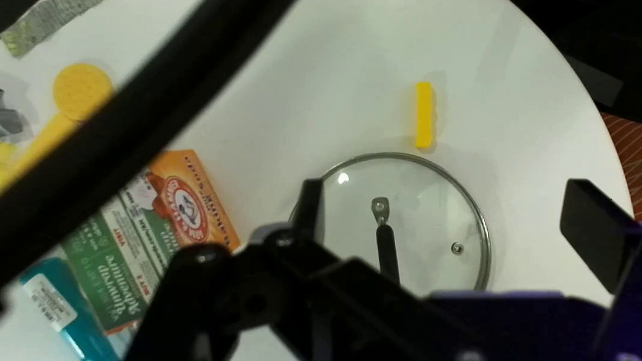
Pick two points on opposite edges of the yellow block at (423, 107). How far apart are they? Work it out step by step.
Physical span ≈ 5.4 cm
Edges: (423, 82), (423, 148)
Span in pixels = 148 - 82 = 66 px
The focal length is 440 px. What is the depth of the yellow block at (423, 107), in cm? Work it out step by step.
Distance from the camera = focal length × physical span / span in pixels = 440 × 5.4 / 66 = 36.0 cm
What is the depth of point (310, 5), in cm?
36.5
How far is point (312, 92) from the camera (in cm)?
36.8
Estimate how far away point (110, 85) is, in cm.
36.5
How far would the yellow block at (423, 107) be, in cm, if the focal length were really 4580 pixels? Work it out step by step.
Distance from the camera = focal length × physical span / span in pixels = 4580 × 5.4 / 66 = 374.7 cm
